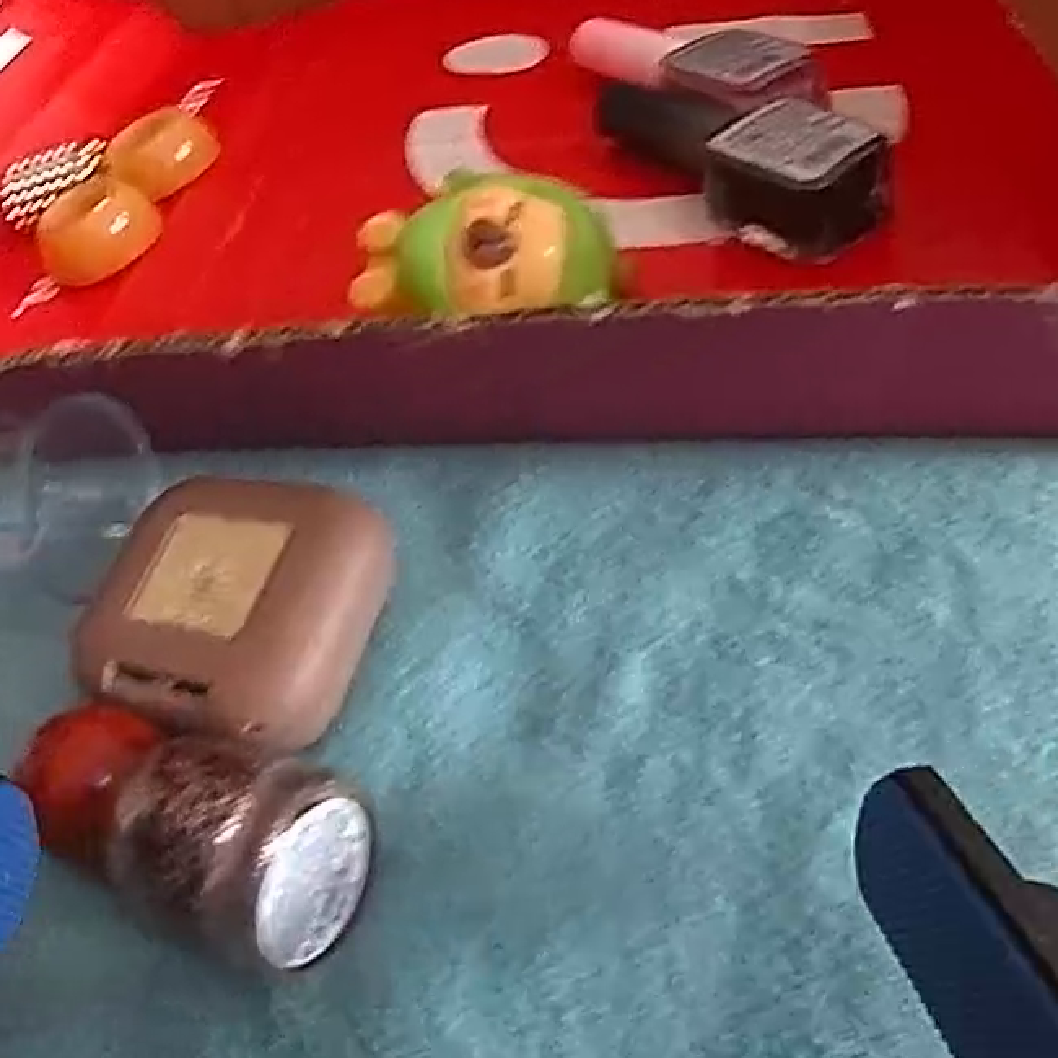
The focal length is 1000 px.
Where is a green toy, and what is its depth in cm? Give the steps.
Pixel: (507, 240)
Opposite edges: (360, 244), (614, 244)
Apparent size = 614 - 360 = 254 px
Actual size ~ 4.8 cm
Depth = focal length * actual size / apparent size = 1000 * 4.8 / 254 = 18.9 cm
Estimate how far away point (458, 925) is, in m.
0.129
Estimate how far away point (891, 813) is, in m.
0.097
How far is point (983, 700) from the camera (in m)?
0.129
